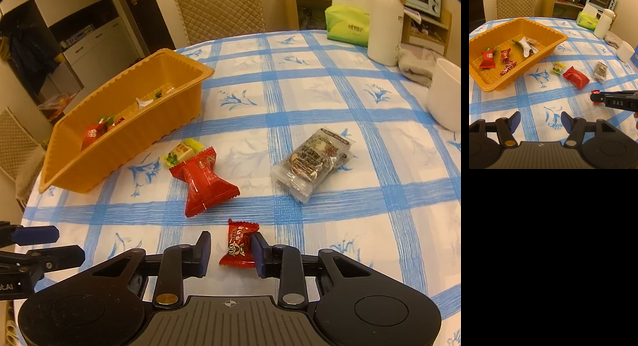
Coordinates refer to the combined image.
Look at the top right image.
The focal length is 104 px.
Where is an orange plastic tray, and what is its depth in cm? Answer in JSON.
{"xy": [473, 46], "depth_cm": 24.9}
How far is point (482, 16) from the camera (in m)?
1.964
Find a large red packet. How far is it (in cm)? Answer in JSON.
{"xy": [576, 77], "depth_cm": 24.6}
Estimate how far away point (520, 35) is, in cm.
36.4
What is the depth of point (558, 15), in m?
1.122
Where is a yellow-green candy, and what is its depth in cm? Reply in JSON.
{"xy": [558, 68], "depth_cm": 27.5}
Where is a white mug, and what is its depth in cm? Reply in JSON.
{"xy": [624, 51], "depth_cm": 34.2}
